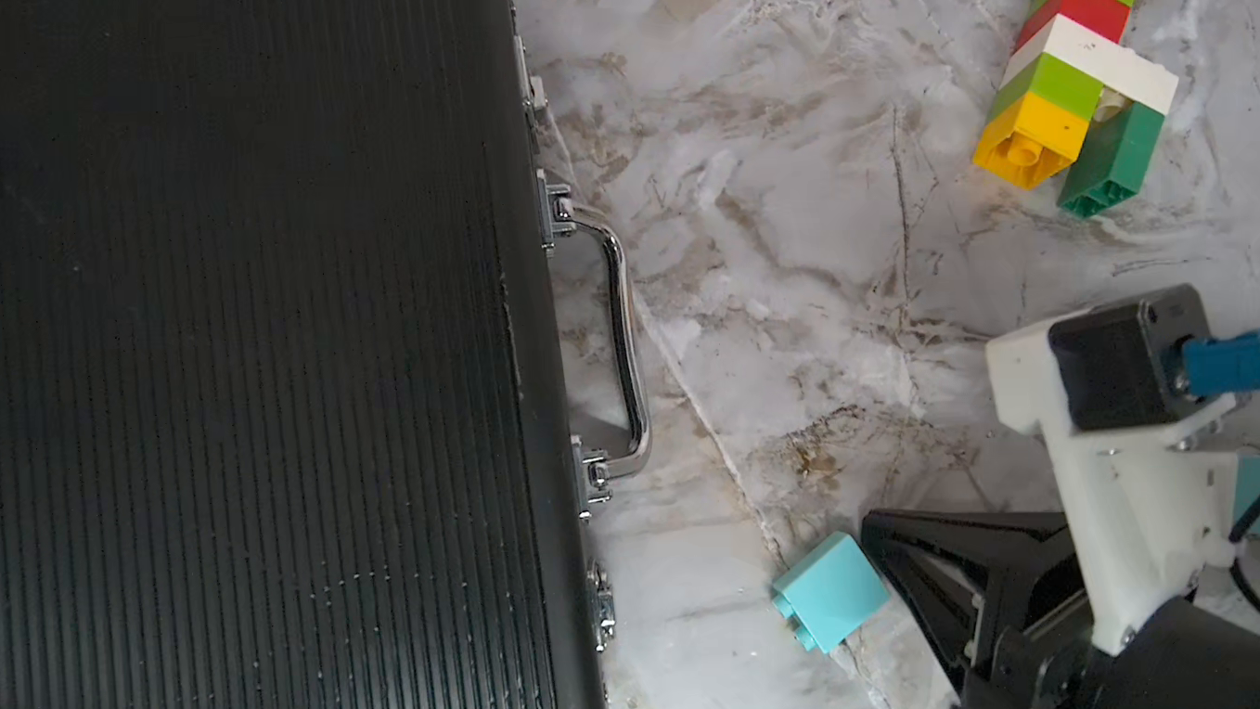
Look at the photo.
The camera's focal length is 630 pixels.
Question: What distance is there between the small light-blue square lego brick at (831, 591) and the black ribbed hard case at (235, 354)?
Answer: Approximately 0.247 meters

Question: Which is further off, the black ribbed hard case at (235, 354) or the small light-blue square lego brick at (831, 591)?
Answer: The small light-blue square lego brick

Question: Find the true width of the small light-blue square lego brick at (831, 591).
Answer: Approximately 0.042 meters

